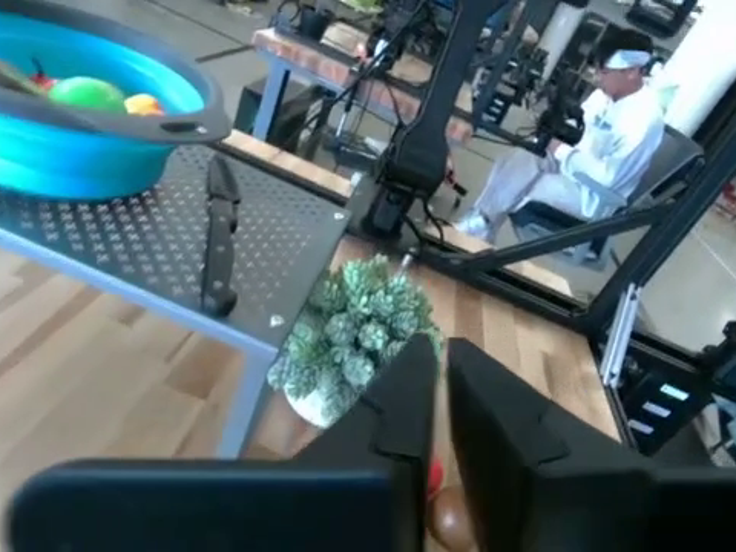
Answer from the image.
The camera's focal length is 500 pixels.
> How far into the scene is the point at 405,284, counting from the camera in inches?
16.0 in
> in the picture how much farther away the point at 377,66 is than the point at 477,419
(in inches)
61.0 in
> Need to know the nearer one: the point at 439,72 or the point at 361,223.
the point at 439,72
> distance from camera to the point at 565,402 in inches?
23.5 in
